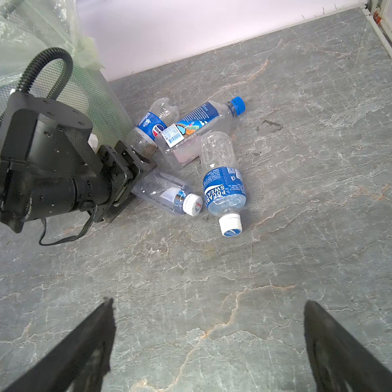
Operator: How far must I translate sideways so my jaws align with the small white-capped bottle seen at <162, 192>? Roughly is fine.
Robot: 7 centimeters to the left
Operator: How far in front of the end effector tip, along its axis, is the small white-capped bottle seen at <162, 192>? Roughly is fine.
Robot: approx. 26 centimeters
